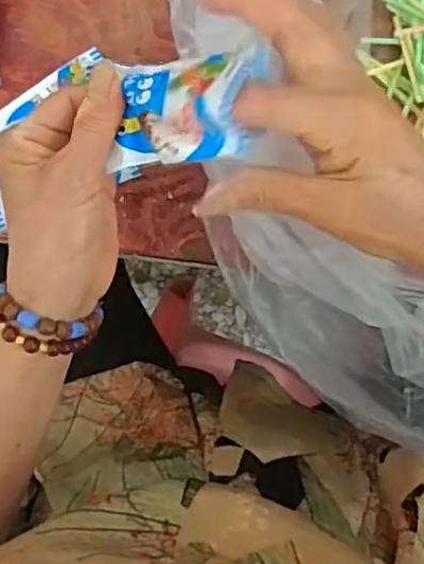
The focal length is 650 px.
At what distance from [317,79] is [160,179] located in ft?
0.61

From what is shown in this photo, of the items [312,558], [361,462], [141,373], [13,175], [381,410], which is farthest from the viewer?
[141,373]

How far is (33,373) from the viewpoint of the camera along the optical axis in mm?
324

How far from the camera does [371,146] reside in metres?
0.26

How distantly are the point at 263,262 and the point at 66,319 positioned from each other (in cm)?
12.8

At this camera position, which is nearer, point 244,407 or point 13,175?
point 13,175

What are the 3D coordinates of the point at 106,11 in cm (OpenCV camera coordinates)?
(-7.5, -19.4, 43.6)

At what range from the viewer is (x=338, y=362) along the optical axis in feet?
1.38

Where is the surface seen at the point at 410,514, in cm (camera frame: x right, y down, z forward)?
(13.1, 15.2, 46.6)

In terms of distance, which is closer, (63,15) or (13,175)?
(13,175)

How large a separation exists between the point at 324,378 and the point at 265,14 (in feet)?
0.77

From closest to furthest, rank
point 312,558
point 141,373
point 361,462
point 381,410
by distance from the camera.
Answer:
point 312,558 < point 381,410 < point 361,462 < point 141,373

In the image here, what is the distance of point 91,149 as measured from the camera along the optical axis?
29.8 cm

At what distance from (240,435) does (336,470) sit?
0.07 m

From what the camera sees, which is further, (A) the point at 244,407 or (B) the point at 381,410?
(A) the point at 244,407

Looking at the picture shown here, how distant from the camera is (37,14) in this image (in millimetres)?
441

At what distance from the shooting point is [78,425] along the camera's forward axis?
53.3 centimetres

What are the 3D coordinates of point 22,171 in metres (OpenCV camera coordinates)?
(-0.091, -0.053, 0.300)

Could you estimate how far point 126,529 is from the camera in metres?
0.34

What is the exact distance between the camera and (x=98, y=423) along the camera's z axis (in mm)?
532

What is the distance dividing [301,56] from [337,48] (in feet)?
0.06

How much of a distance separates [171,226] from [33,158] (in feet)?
0.51

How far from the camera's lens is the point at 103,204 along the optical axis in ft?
1.04
